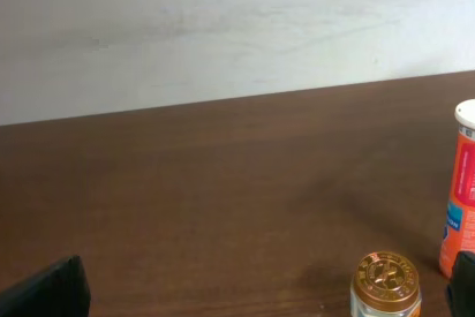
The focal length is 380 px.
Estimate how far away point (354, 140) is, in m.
0.47
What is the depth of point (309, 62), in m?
0.61
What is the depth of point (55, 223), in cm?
40.3
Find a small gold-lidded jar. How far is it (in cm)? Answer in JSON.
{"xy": [384, 286], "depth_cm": 22.1}
